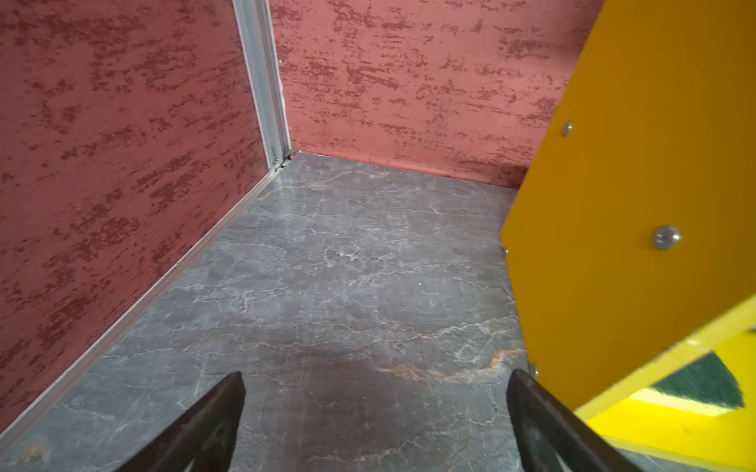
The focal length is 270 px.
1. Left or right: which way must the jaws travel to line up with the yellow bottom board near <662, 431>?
right
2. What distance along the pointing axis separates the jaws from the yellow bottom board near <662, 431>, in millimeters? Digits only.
41
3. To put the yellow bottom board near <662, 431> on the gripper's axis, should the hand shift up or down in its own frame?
down
